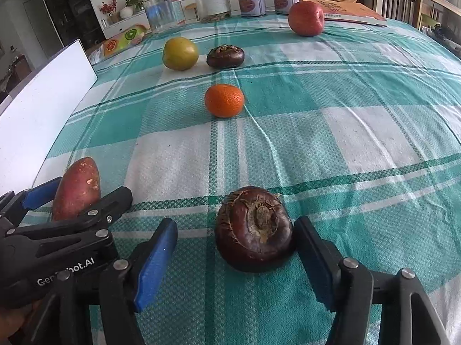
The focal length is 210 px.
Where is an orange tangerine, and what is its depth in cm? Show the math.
Position in the image: (224, 101)
Endpoints: (204, 101), (244, 101)
Size in the image = 244 − 204 = 40 px
True size ≈ 3.5 cm
Depth = focal length × true size ÷ size in the image = 210 × 3.5 ÷ 40 = 18.4 cm
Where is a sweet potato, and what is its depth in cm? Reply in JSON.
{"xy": [77, 188], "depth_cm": 12.5}
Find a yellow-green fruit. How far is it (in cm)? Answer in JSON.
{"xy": [181, 53], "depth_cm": 23.9}
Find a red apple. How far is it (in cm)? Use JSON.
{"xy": [306, 18], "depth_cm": 26.0}
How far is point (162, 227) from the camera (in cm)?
10.5
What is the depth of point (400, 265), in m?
0.09
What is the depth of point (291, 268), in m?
0.10
